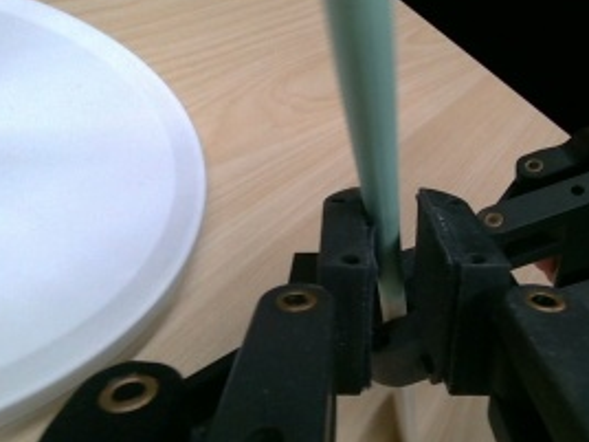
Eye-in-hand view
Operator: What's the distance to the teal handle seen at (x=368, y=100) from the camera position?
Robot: 7.8 cm
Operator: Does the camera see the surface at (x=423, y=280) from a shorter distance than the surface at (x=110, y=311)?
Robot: yes
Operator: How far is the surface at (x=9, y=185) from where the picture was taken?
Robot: 18.5 cm
